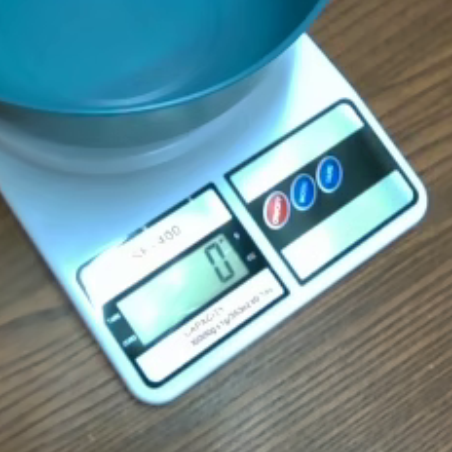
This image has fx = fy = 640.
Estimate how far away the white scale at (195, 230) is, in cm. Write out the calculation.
Physical size ≈ 15.0 cm
Opposite edges: (41, 252), (329, 62)
Apparent size = sqrt((329 - 41)^2 + (252 - 62)^2) = 345 px
Distance = focal length * physical size / apparent size = 640 * 15.0 / 345 = 27.8 cm
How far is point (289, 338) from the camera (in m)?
0.266
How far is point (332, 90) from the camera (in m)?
0.278
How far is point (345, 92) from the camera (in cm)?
27.8
